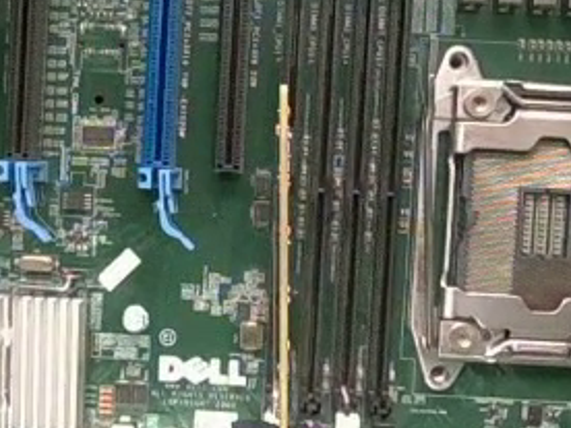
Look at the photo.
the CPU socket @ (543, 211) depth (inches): 9.7
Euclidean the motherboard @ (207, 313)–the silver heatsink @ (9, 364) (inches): 2.4
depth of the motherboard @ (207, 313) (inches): 9.7
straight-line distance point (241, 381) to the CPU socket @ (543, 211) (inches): 4.1
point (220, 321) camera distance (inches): 9.7
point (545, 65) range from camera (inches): 9.7
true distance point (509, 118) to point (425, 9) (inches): 1.6
